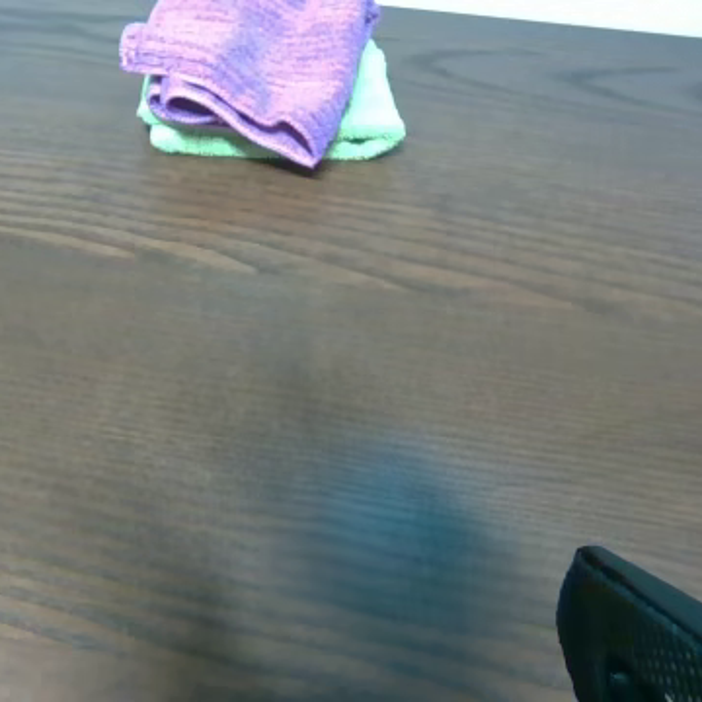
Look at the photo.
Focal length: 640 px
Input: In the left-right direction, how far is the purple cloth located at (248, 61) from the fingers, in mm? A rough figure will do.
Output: left by 9
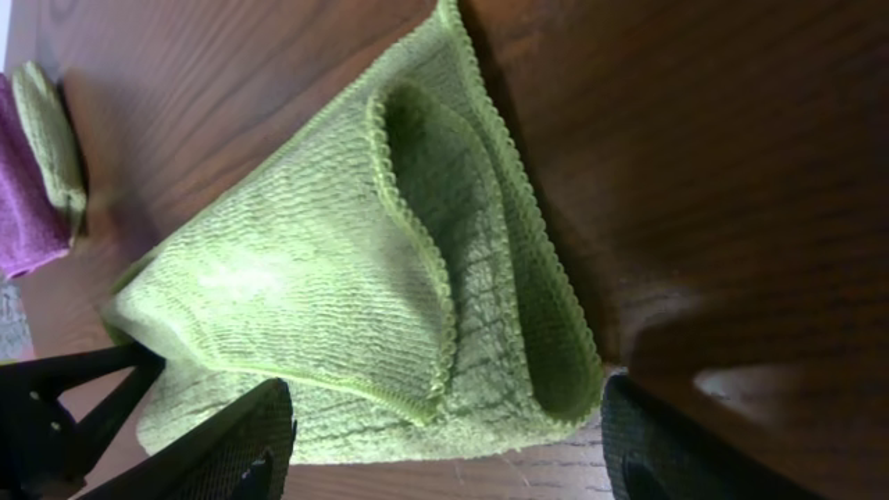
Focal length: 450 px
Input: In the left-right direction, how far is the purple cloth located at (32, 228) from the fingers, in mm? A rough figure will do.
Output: left by 325
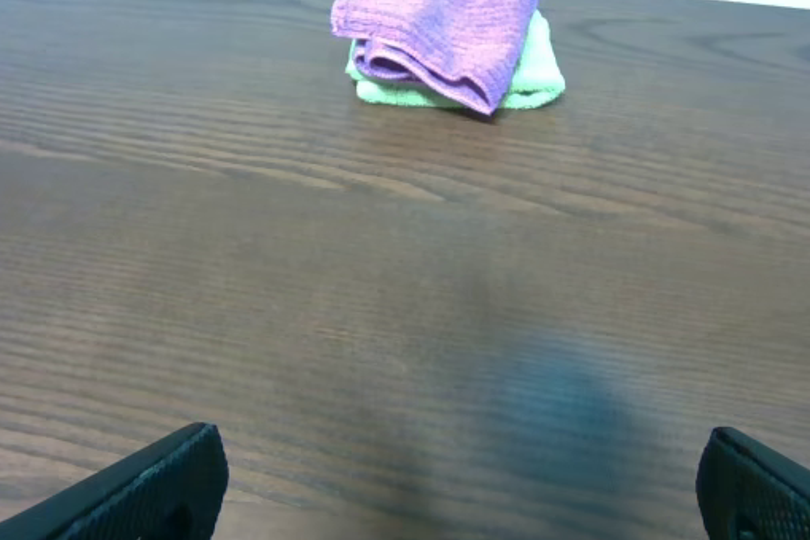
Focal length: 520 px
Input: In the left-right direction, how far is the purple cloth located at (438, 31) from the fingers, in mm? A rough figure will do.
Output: left by 13
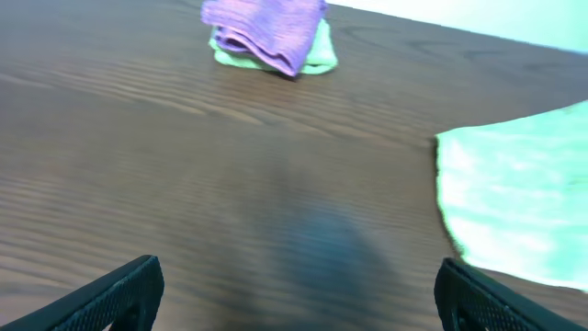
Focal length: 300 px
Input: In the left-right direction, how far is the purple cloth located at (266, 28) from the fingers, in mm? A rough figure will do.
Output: left by 35
